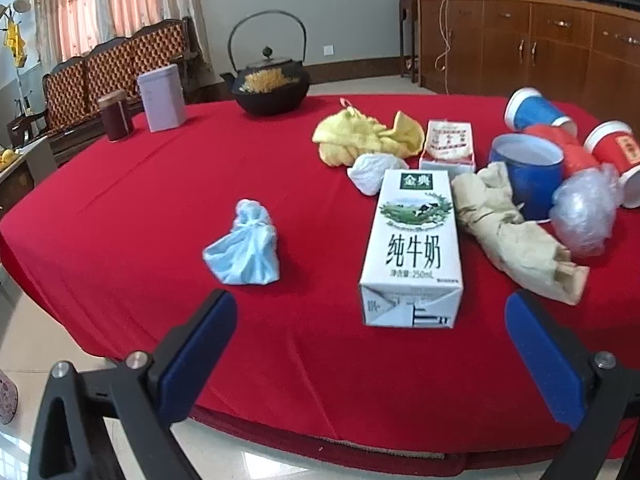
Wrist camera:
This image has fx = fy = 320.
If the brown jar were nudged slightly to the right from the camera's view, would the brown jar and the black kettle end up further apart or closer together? Closer together.
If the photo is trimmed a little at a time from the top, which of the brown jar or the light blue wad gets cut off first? The brown jar.
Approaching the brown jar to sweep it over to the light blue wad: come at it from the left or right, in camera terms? Left.
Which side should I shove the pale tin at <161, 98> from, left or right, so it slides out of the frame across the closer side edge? Right.
